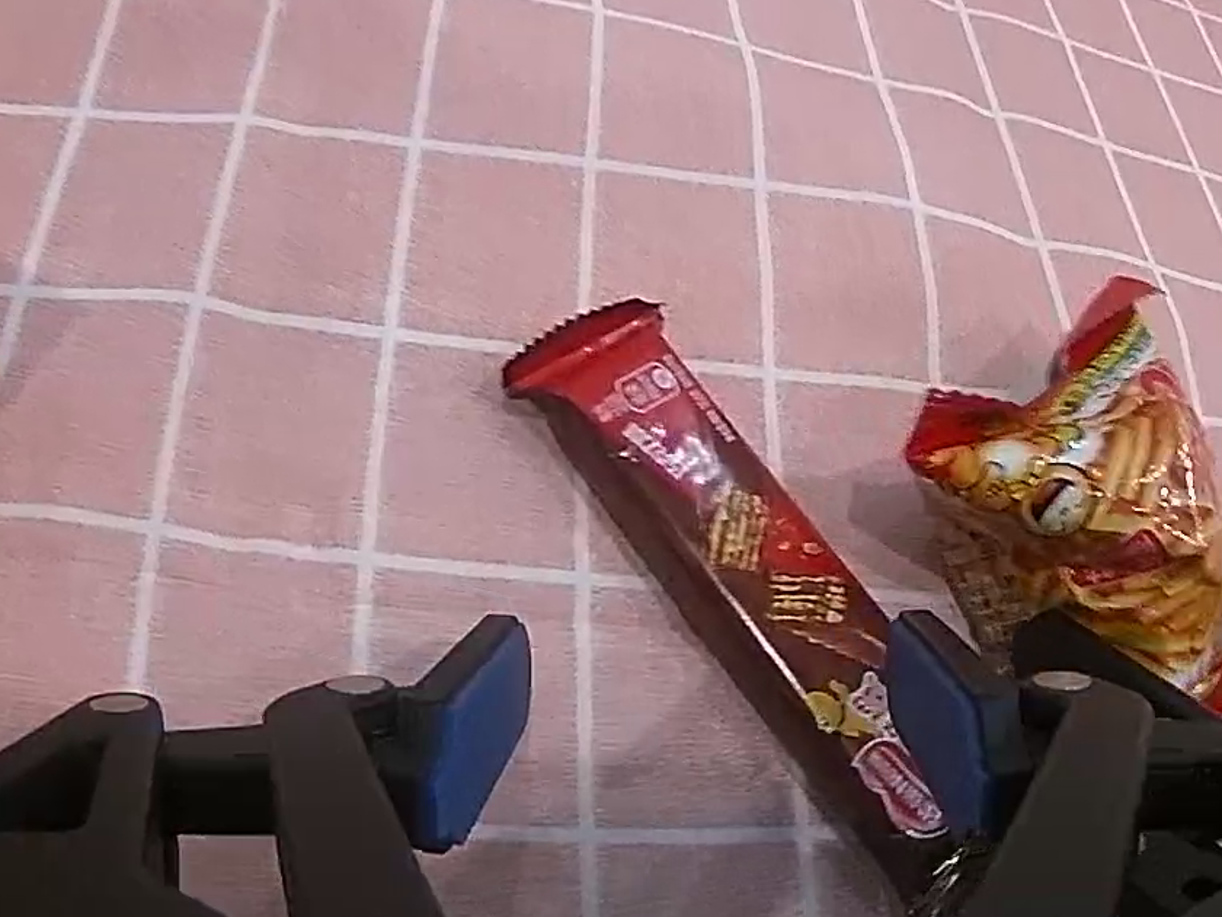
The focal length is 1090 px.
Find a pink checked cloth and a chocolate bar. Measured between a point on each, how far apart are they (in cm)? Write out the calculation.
Pink checked cloth: at (317, 53), depth ≈ 22.7 cm
Chocolate bar: at (688, 494), depth ≈ 18.9 cm
Gap across the image ≈ 12.7 cm
Depth gap = 22.7 − 18.9 = 3.8 cm
Total distance = √(gap across the image² + depth gap²) = √(12.7² + 3.8²) = 13.3 cm
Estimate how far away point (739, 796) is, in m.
0.177
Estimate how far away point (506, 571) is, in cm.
18.5
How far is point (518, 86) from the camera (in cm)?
23.9
